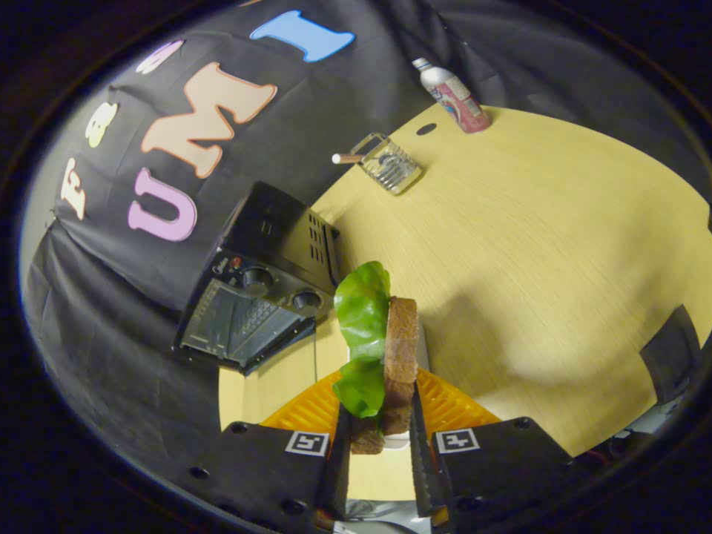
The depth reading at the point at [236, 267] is 0.25 meters.
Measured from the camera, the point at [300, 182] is 0.68 meters away.
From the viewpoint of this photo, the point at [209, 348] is 0.40 meters away.
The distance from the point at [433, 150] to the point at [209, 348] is 0.62 meters.
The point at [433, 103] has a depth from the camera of 0.52 meters.
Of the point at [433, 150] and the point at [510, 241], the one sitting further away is the point at [433, 150].
